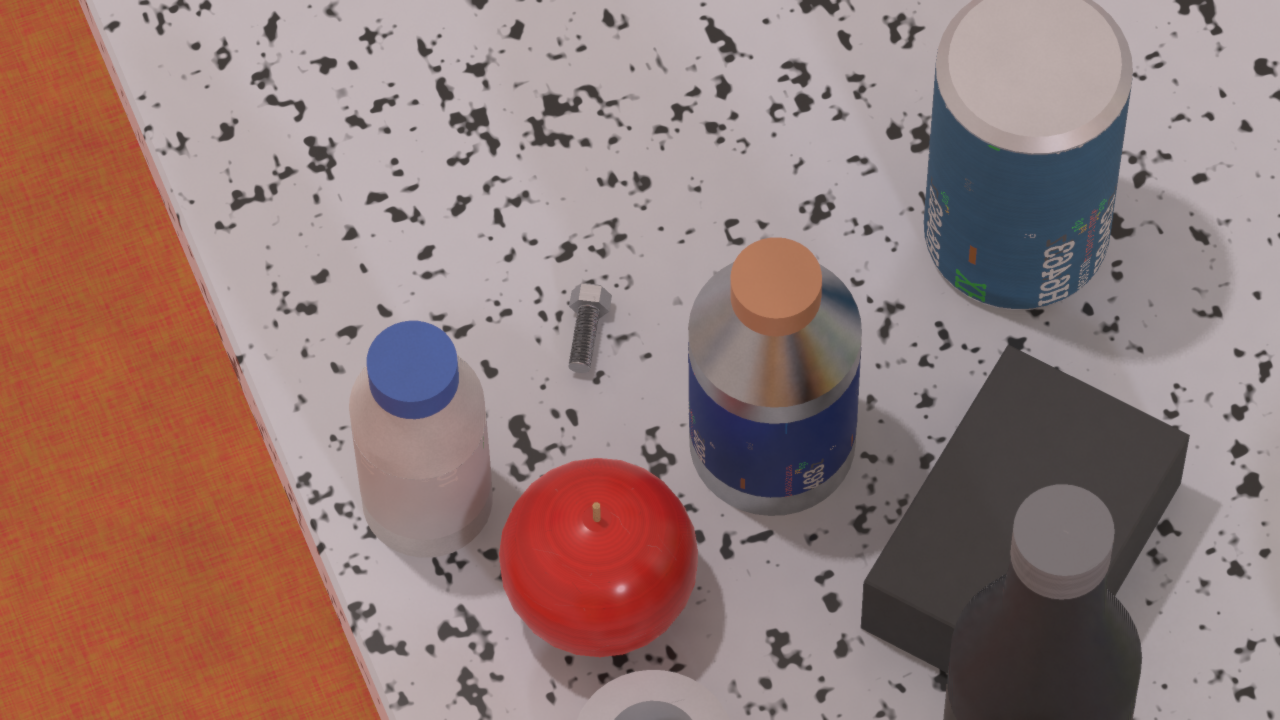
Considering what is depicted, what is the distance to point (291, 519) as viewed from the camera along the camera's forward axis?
269.4 cm

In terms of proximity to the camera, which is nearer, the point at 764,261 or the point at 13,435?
the point at 764,261

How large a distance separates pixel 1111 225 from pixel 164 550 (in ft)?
3.073

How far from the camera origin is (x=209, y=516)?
8.843 ft

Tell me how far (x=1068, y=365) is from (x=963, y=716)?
0.229 metres

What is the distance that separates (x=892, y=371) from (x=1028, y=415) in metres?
0.070

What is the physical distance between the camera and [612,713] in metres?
1.776

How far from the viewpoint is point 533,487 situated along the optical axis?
1.781 m

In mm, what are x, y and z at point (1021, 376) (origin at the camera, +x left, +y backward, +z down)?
(-130, -1807, 6)

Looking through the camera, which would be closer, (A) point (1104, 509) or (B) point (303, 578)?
(A) point (1104, 509)

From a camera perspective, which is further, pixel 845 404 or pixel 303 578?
pixel 303 578

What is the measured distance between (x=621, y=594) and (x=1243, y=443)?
0.236m

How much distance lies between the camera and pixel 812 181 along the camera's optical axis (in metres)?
1.888

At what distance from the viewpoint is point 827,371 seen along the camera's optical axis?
69.00 inches

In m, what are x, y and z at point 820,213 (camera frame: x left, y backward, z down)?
(-0.064, -1.882, -0.052)

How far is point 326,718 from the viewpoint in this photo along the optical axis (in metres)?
2.644

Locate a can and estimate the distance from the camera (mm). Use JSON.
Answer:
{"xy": [1025, 148], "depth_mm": 1757}

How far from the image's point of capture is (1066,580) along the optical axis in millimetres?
1568
